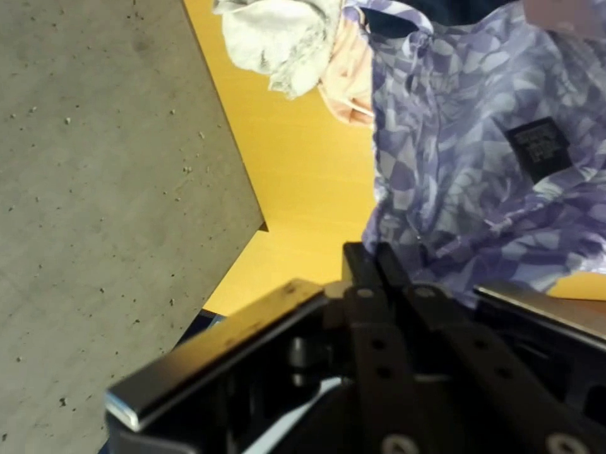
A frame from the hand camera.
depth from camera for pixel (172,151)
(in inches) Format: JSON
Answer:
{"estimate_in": 28.8}
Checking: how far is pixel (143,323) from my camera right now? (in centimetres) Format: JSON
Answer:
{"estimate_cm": 74.3}
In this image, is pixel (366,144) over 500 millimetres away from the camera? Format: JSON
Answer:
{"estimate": true}
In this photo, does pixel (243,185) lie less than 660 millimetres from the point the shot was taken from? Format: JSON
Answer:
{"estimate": false}
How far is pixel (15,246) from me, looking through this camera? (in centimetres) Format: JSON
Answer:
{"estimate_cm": 54.4}
